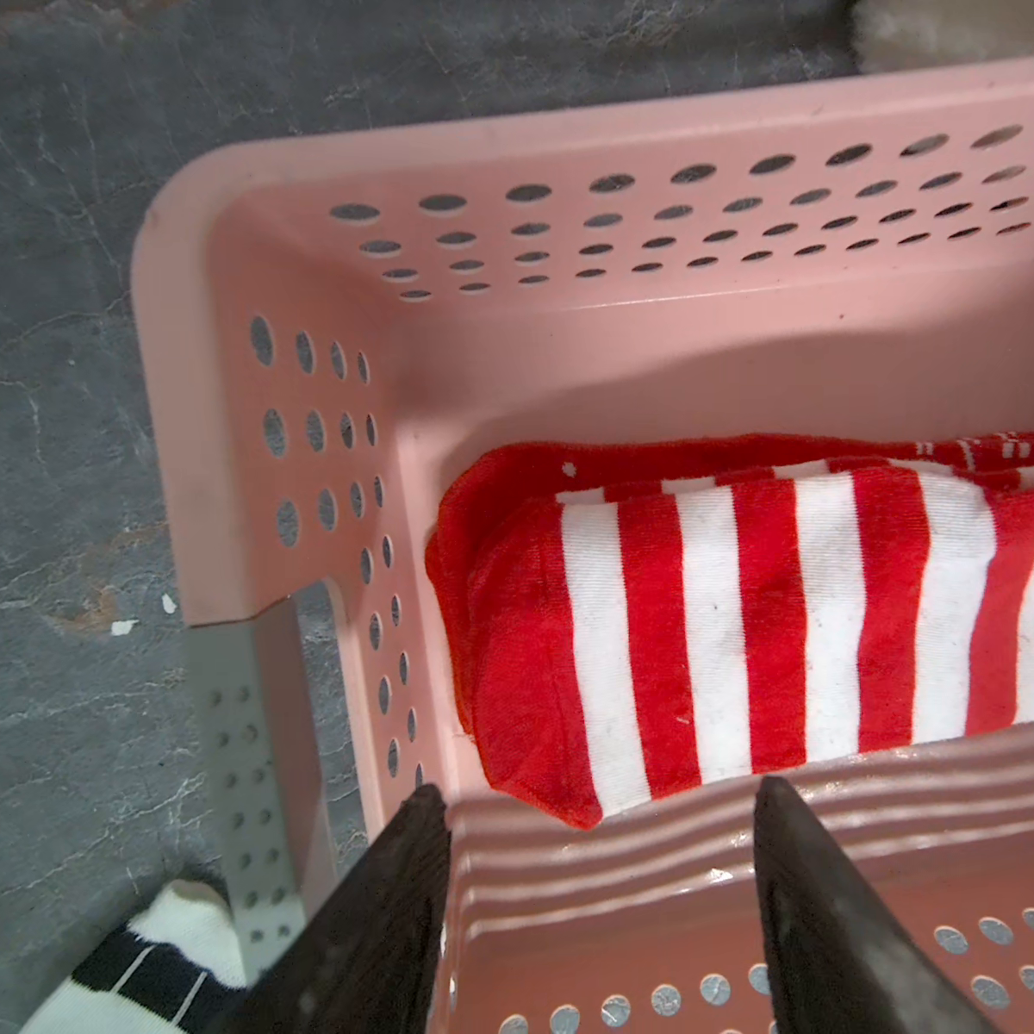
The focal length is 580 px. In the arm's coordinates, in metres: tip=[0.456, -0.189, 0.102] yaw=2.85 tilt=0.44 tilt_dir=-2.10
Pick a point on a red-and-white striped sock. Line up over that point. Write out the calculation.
Red-and-white striped sock: pixel (725, 608)
Where the gripper would land: (579, 706)
Offset right in the picture ≈ 0.036 m
Offset up in the picture ≈ 0.022 m
Picture right, in the arm's axes = (cos(yaw), sin(yaw)) = (cos(2.85), sin(2.85)) = (-0.958, 0.287)
Picture up, in the arm's axes = (-sin(yaw), cos(yaw)) = (-0.287, -0.958)
Move = offset right × picture right + offset up × picture up = 0.036 × (-0.958, 0.287) + 0.022 × (-0.287, -0.958) = (-0.041, -0.011) m
Target = tip + move = (0.456, -0.189) + (-0.041, -0.011) = (0.415, -0.200) m
Distance to move = √((-0.041)² + (-0.011)²) = 0.042 m
Lined up already (within 0.02 m)? 0.042 ≥ 0.02, so no
